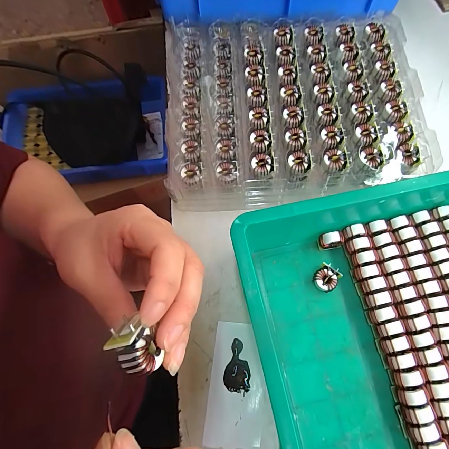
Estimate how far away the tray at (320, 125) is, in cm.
33.9
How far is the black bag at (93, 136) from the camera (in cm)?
66.8
